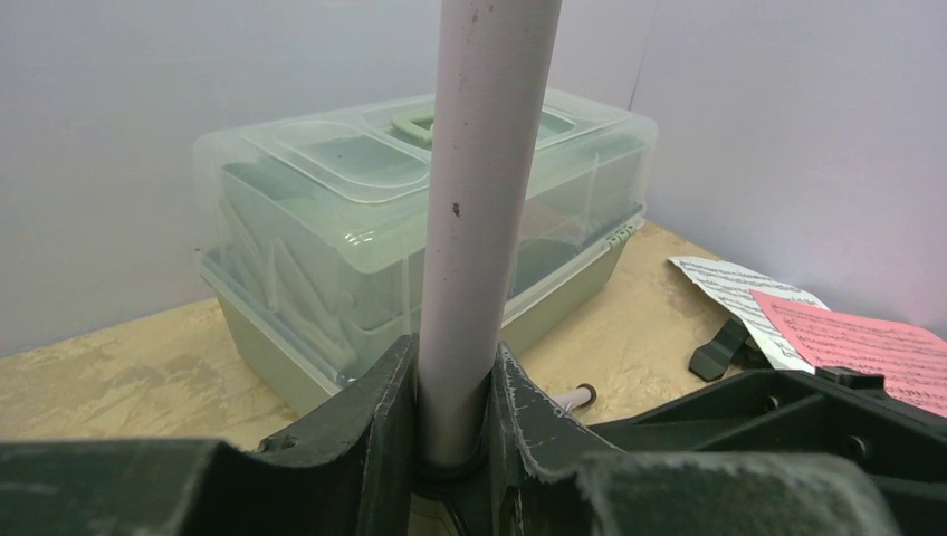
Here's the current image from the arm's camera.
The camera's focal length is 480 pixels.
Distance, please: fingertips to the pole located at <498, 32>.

About 3.8 inches.

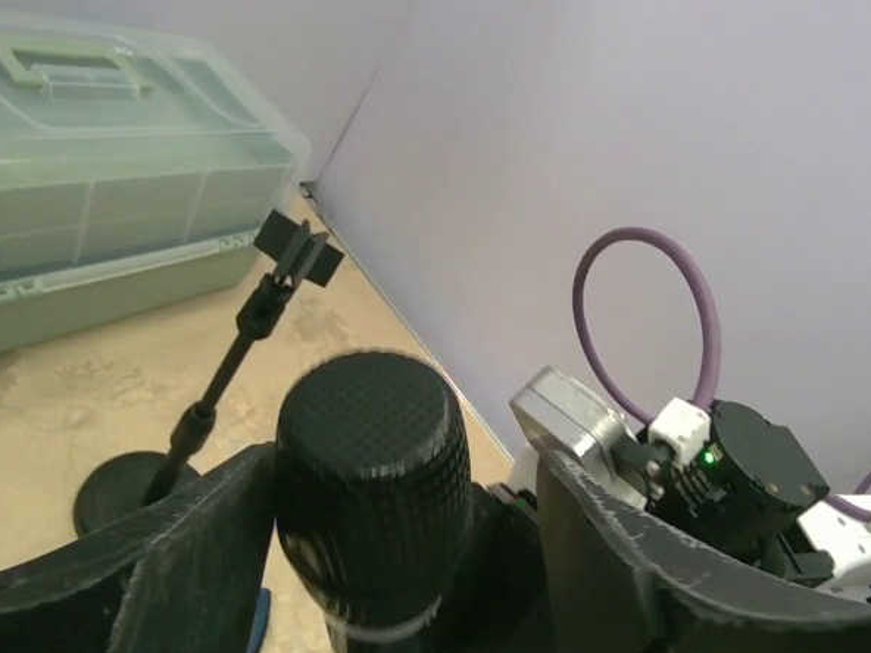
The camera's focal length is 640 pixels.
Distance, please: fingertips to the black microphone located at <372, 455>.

About 1.5 inches.

